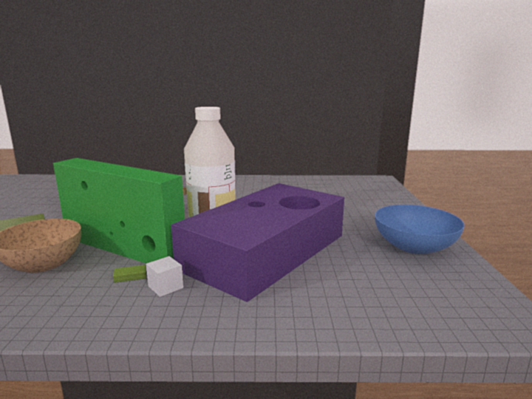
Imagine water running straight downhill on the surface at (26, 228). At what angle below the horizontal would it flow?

Around 82 degrees.

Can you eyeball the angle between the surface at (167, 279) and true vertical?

Around 0 degrees.

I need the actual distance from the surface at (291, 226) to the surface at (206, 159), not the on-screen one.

Around 14 centimetres.

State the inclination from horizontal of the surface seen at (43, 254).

Around 79 degrees.

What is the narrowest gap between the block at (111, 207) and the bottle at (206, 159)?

Around 5 centimetres.

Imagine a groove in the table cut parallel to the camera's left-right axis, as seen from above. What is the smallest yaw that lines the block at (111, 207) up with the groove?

Around 29 degrees.

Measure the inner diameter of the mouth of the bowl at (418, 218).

Around 10 centimetres.

